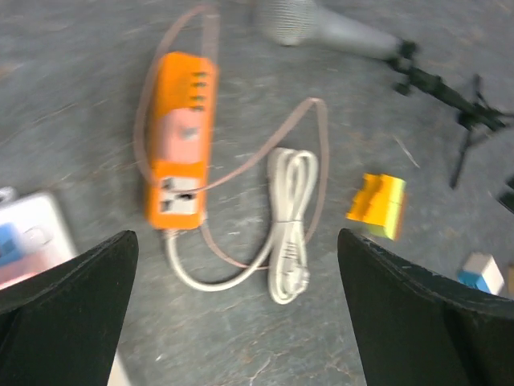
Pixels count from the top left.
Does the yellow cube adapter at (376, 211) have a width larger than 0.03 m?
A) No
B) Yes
B
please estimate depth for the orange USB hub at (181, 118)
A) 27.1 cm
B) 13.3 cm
A
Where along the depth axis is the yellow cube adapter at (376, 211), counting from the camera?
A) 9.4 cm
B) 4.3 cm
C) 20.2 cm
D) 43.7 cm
D
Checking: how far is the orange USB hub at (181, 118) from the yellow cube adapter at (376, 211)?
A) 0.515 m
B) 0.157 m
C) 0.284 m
C
